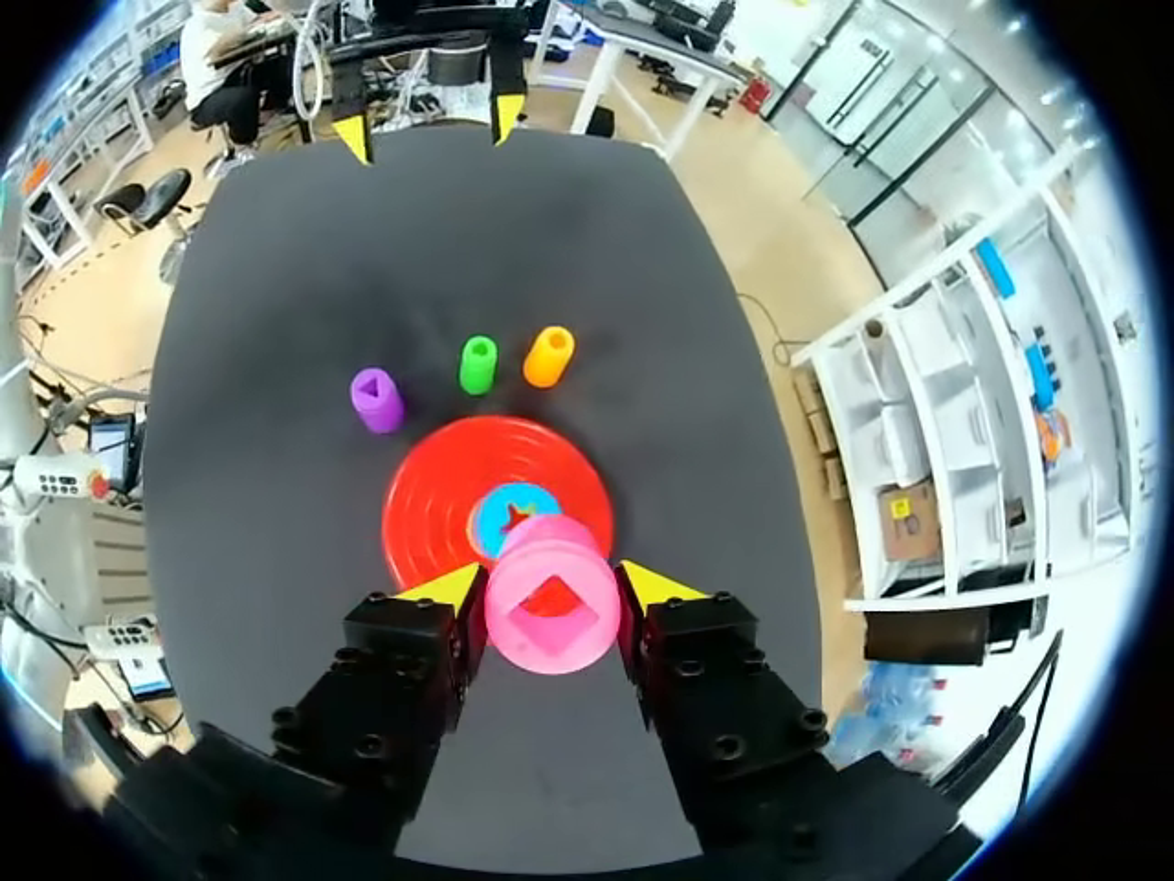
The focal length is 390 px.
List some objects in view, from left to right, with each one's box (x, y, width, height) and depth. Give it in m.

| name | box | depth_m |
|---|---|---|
| purple cylinder | [350, 367, 54, 66] | 0.237 |
| red round plate | [382, 417, 231, 172] | 0.257 |
| green cylinder | [459, 336, 38, 60] | 0.265 |
| orange cylinder | [523, 327, 51, 62] | 0.281 |
| cardboard box | [794, 369, 31, 46] | 1.395 |
| cardboard box | [807, 413, 29, 42] | 1.353 |
| white shelf | [813, 336, 84, 261] | 1.276 |
| cardboard box | [824, 457, 23, 44] | 1.300 |

